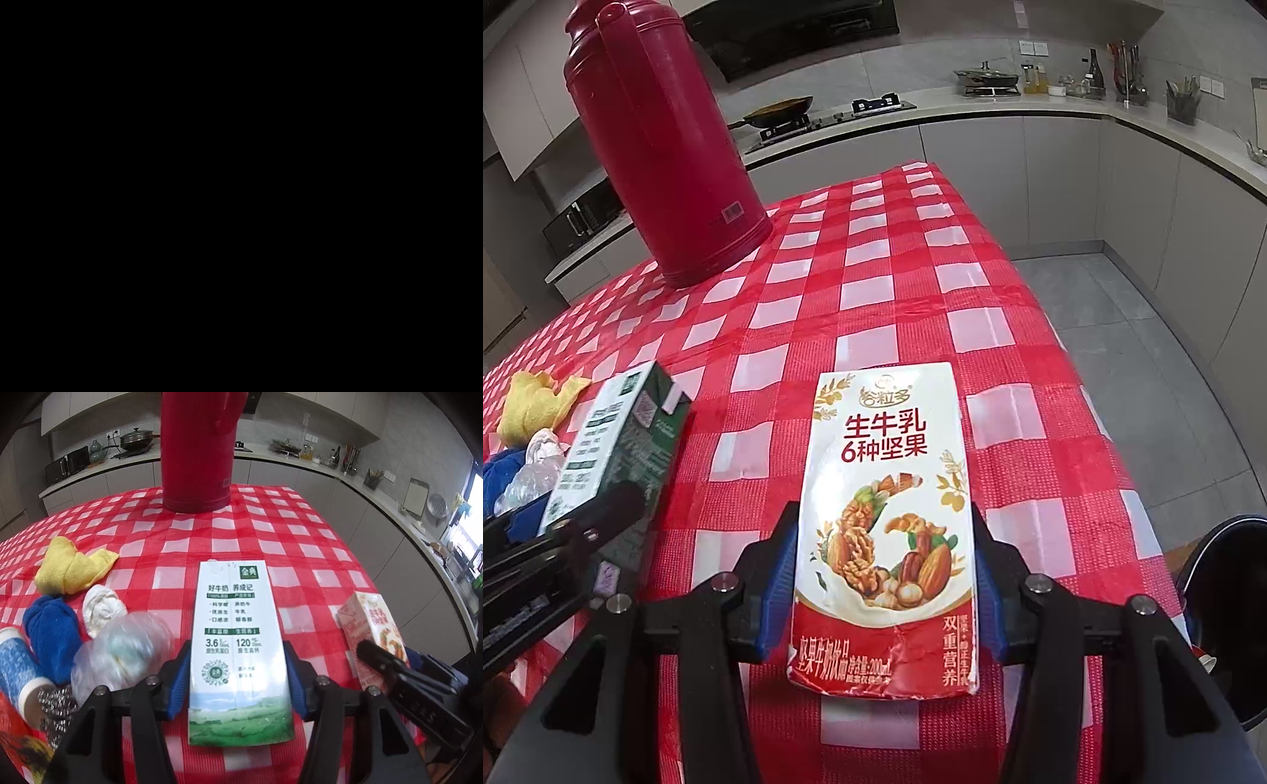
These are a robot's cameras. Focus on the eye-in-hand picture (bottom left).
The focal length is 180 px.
the green-and-white milk carton located at (238,633) width ... 5.6 cm
the crumpled white tissue located at (101,609) to the green-and-white milk carton located at (238,633) dist ... 11.8 cm
Euclidean the tall red thermos located at (197,452)–the red checked cloth located at (272,537) ... 17.5 cm
viewer distance to the red checked cloth located at (272,537) ... 25.7 cm
